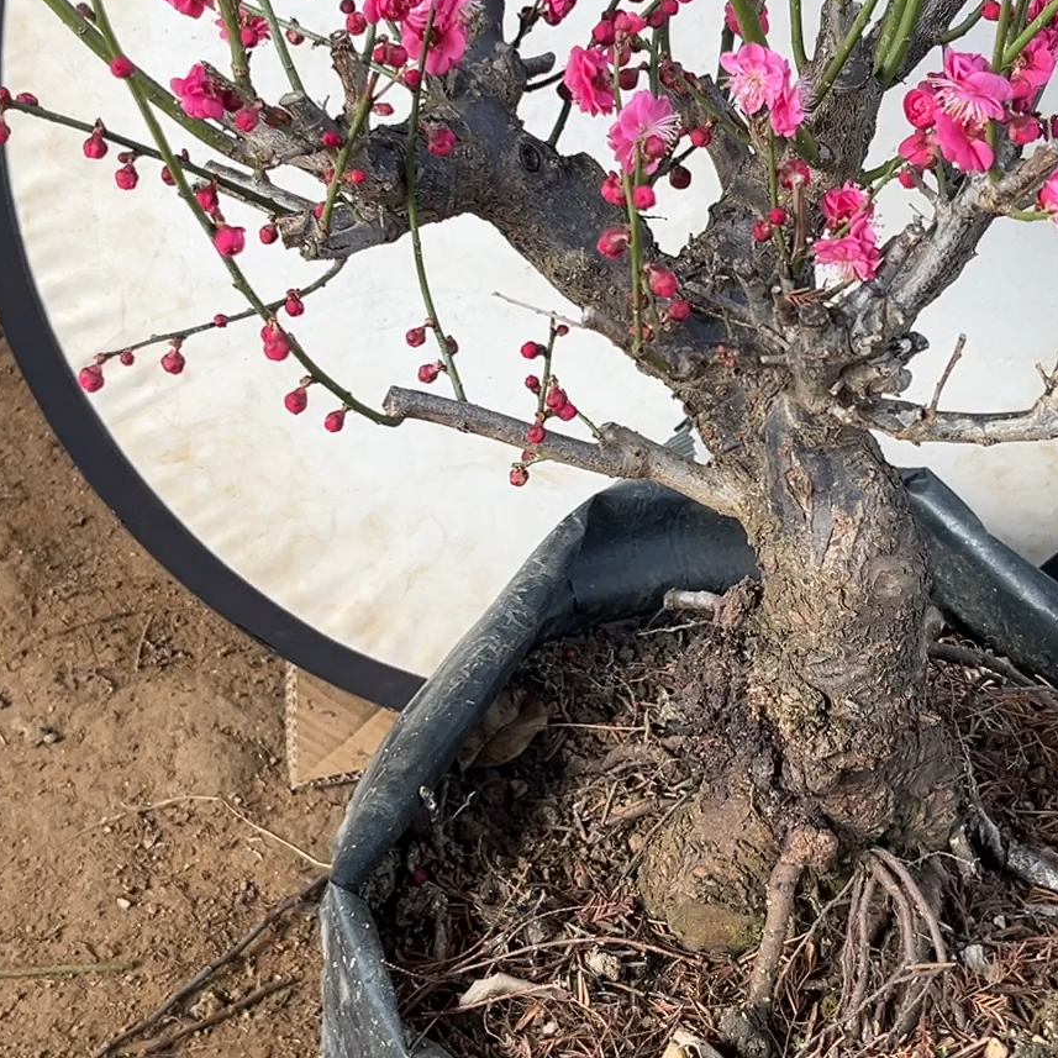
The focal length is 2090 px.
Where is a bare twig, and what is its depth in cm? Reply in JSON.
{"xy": [573, 451], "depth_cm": 73.3}
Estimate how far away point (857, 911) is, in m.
0.817
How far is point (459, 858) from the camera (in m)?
0.862
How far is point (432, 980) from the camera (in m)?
0.807
